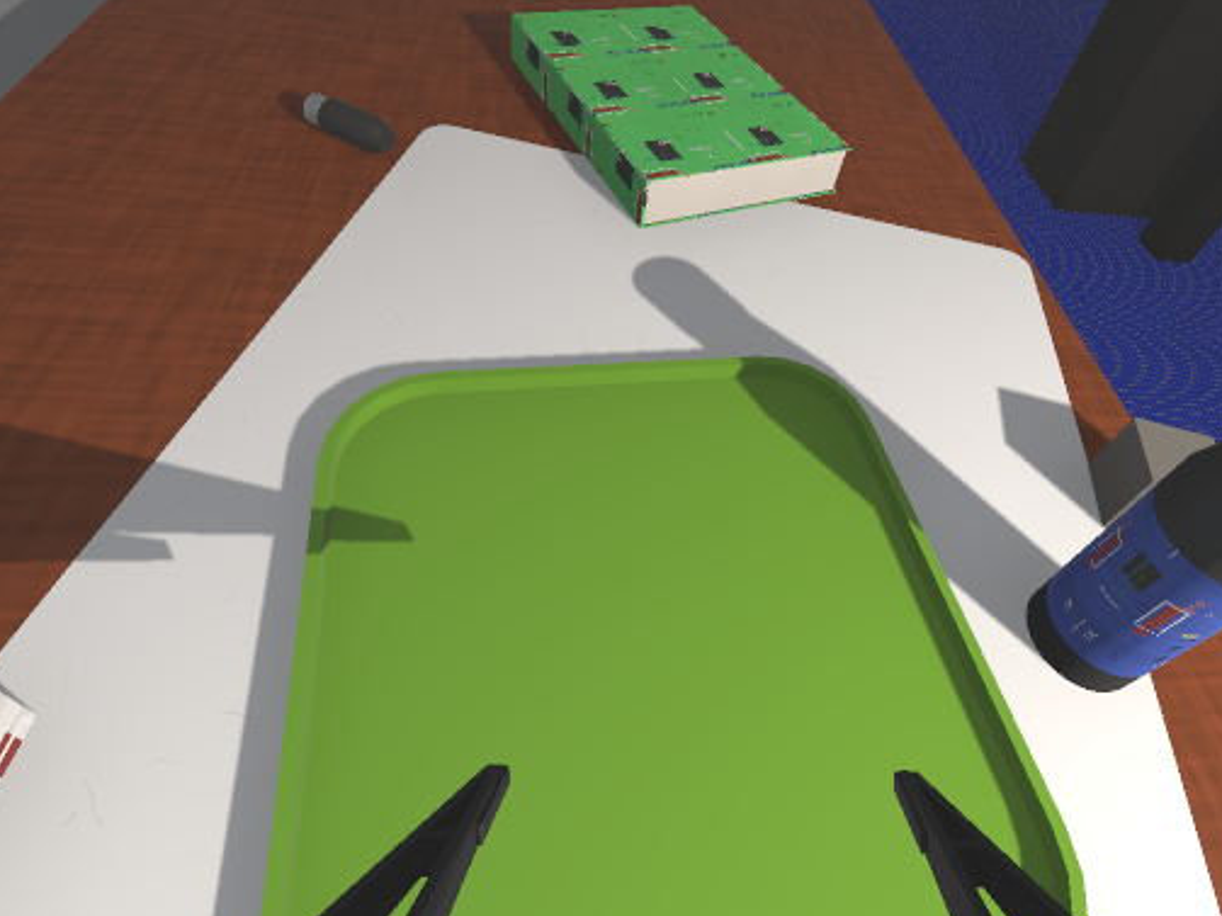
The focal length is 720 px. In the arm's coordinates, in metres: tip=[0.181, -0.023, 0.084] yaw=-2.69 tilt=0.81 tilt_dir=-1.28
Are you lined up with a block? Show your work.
Block: at (1138, 462)
Going straight down, the gripper lands at: (649, 856)
Offset right in the picture ≈ 0.190 m
Offset up in the picture ≈ 0.144 m
Picture right, in the arm's axes = (cos(yaw), sin(yaw)) = (cos(-2.69), sin(-2.69)) = (-0.900, -0.436)
Picture up, in the arm's axes = (-sin(yaw), cos(yaw)) = (0.436, -0.900)
Move = offset right × picture right + offset up × picture up = 0.190 × (-0.900, -0.436) + 0.144 × (0.436, -0.900) = (-0.108, -0.212) m
Target = tip + move = (0.181, -0.023) + (-0.108, -0.212) = (0.073, -0.235) m
Distance to move = √((-0.108)² + (-0.212)²) = 0.238 m
Lined up (within 0.02 m)? 0.238 ≥ 0.02, so no
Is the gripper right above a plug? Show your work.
Plug: at (351, 122)
Going straight down, the gripper lands at: (649, 856)
Offset right in the picture ≈ -0.182 m
Offset up in the picture ≈ 0.327 m
Picture right, in the arm's axes = (cos(yaw), sin(yaw)) = (cos(-2.69), sin(-2.69)) = (-0.900, -0.436)
Picture up, in the arm's axes = (-sin(yaw), cos(yaw)) = (0.436, -0.900)
Move = offset right × picture right + offset up × picture up = -0.182 × (-0.900, -0.436) + 0.327 × (0.436, -0.900) = (0.306, -0.215) m
Target = tip + move = (0.181, -0.023) + (0.306, -0.215) = (0.487, -0.238) m
Distance to move = √(0.306² + (-0.215)²) = 0.374 m
Lined up (within 0.02 m)? 0.374 ≥ 0.02, so no
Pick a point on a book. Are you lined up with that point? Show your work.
Book: at (674, 112)
Going straight down, the gripper lands at: (649, 856)
Offset right in the picture ≈ -0.010 m, after correcting for the viewing angle (in raw pixels, the point is right of the landing spot)
Offset up in the picture ≈ 0.371 m
Picture right, in the arm's axes = (cos(yaw), sin(yaw)) = (cos(-2.69), sin(-2.69)) = (-0.900, -0.436)
Picture up, in the arm's axes = (-sin(yaw), cos(yaw)) = (0.436, -0.900)
Move = offset right × picture right + offset up × picture up = -0.010 × (-0.900, -0.436) + 0.371 × (0.436, -0.900) = (0.171, -0.330) m
Target = tip + move = (0.181, -0.023) + (0.171, -0.330) = (0.352, -0.353) m
Distance to move = √(0.171² + (-0.330)²) = 0.372 m
Lined up (within 0.02 m)? 0.372 ≥ 0.02, so no
